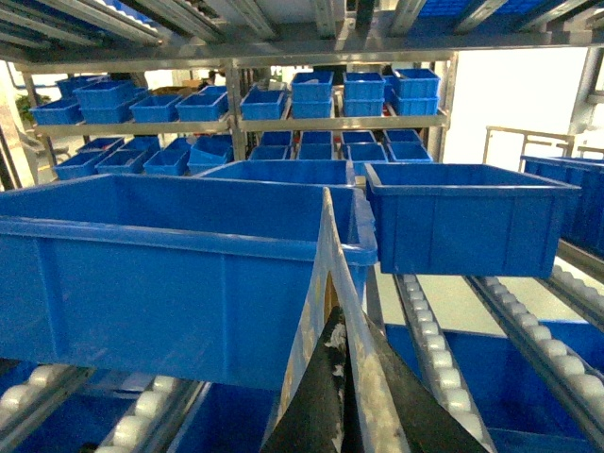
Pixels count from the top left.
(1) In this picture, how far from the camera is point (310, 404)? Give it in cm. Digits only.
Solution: 6.4
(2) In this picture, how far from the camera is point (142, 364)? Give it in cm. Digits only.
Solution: 38.6
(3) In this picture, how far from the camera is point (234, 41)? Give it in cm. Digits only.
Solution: 95.5
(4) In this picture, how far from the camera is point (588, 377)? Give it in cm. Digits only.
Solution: 41.9
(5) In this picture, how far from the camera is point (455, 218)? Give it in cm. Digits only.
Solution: 67.7
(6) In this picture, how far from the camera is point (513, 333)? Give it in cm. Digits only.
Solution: 56.4
